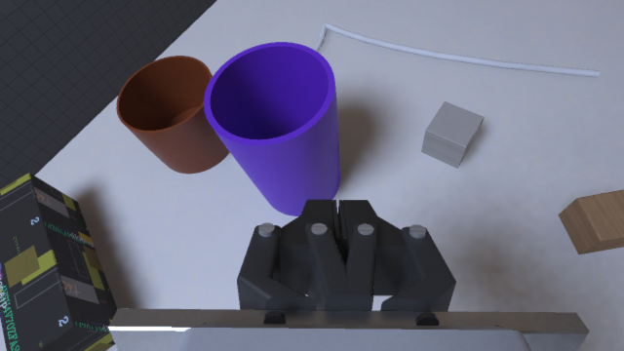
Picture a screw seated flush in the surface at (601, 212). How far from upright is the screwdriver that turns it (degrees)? ~0 deg
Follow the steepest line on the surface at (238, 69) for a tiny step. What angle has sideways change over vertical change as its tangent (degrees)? ~2 deg
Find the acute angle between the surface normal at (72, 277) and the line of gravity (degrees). ~90 deg
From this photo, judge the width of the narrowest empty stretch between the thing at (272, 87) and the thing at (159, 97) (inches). ~1.5 inches
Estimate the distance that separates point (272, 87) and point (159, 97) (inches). ~6.0 inches
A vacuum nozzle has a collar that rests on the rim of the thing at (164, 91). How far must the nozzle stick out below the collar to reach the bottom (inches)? ~2.7 inches
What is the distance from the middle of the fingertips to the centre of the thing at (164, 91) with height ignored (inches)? ~9.3 inches
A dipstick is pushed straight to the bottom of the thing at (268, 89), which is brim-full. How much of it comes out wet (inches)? ~4.8 inches
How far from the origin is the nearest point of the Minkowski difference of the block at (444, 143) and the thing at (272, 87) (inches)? ~3.0 inches
